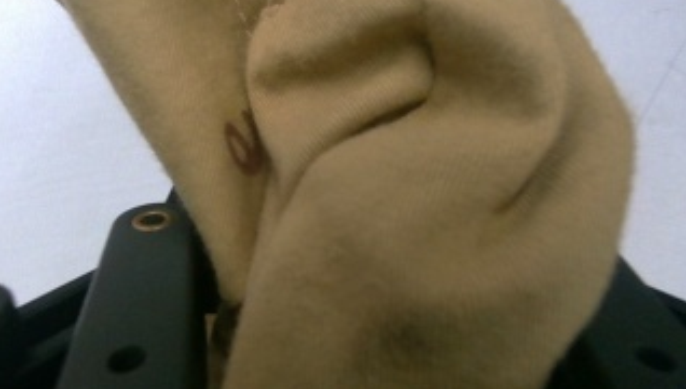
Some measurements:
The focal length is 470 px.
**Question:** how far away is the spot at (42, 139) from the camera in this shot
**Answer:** 144 millimetres, roughly.

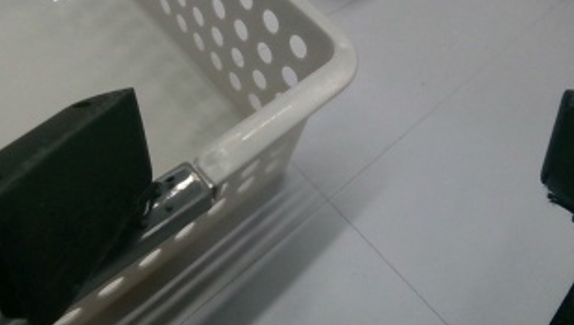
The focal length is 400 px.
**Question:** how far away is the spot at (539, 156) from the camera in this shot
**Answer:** 222 millimetres, roughly.

